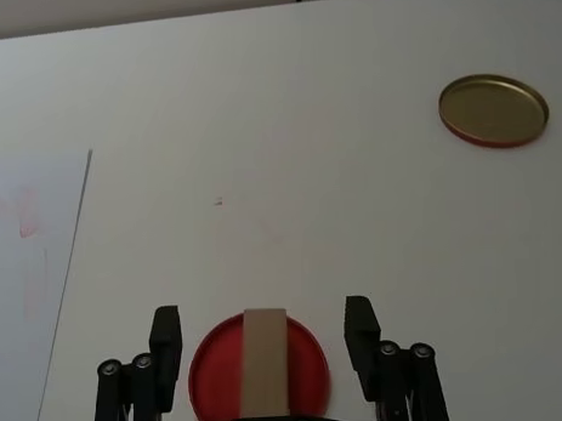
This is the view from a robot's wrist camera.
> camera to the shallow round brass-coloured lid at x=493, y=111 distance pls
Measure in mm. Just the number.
310
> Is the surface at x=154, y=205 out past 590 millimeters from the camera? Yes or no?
no
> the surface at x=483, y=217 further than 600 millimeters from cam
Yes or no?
no
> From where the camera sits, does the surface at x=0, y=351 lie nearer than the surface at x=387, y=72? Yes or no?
yes
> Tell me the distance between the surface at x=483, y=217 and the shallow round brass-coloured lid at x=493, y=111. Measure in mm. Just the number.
80
